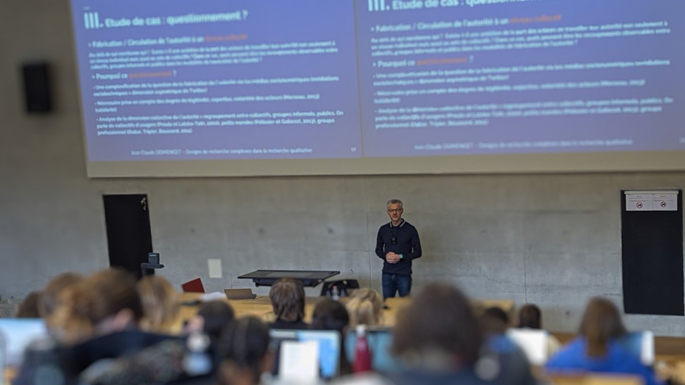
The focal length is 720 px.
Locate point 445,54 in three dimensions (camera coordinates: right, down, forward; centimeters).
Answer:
(93, -124, 650)

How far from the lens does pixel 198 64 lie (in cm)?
727

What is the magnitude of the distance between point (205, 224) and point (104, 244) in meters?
1.28

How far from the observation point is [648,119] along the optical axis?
6.06m

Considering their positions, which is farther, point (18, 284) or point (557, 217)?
point (18, 284)

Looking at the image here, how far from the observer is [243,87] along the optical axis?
7.16 m

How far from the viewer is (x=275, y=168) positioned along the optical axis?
23.7 feet

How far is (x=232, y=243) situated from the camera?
763cm

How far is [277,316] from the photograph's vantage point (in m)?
4.39

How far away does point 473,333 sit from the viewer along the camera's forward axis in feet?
7.06

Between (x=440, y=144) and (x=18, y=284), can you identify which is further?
(x=18, y=284)

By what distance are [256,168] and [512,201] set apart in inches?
99.9

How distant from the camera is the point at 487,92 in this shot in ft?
21.1

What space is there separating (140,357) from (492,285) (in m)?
4.74

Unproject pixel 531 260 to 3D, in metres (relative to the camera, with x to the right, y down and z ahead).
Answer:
(1.74, 0.62, 6.68)

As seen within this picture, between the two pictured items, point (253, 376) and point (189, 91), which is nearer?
point (253, 376)

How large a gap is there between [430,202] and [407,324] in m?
4.77

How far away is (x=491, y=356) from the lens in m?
2.22

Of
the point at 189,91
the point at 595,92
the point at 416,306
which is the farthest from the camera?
the point at 189,91

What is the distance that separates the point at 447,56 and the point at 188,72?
8.64ft

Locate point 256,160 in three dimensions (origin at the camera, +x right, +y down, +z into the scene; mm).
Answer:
(-869, -324, 7266)

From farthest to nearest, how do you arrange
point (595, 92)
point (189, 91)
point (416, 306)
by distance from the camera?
1. point (189, 91)
2. point (595, 92)
3. point (416, 306)

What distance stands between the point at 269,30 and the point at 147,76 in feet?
4.68
